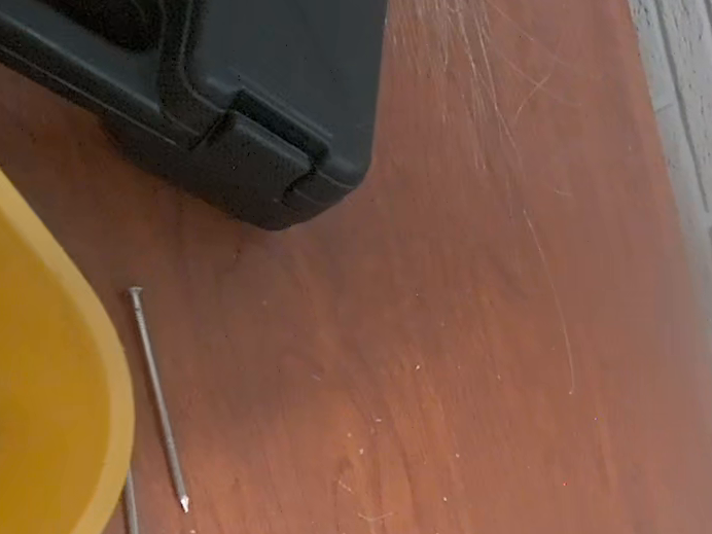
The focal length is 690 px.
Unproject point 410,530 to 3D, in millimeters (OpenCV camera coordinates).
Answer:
(25, 115, 313)

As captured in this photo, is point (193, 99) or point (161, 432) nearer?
point (193, 99)

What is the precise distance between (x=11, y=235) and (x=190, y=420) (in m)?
0.100

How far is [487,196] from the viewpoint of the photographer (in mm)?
417

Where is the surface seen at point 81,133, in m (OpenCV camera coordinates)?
(-0.086, -0.039, 0.277)

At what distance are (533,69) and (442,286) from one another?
0.639 feet

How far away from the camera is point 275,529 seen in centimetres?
27.4

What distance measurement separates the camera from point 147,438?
10.14 inches

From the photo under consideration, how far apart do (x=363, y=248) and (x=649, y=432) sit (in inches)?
10.93

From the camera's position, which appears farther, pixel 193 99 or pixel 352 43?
pixel 352 43

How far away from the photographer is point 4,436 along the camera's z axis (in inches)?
8.64

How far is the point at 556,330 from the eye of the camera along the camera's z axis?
42.7cm

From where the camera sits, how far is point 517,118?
1.503 feet

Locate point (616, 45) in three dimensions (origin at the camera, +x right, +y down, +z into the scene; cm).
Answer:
(22.4, -17.5, 58.8)

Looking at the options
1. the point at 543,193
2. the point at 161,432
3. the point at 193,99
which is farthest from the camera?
the point at 543,193

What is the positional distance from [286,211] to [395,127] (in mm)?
118

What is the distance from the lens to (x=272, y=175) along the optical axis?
10.36 inches

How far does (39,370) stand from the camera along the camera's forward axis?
203 millimetres

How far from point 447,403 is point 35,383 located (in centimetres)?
19.5

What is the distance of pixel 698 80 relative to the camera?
0.618 metres

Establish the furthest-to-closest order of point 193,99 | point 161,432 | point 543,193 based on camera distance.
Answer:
point 543,193
point 161,432
point 193,99

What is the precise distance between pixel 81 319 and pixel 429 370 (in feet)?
0.630
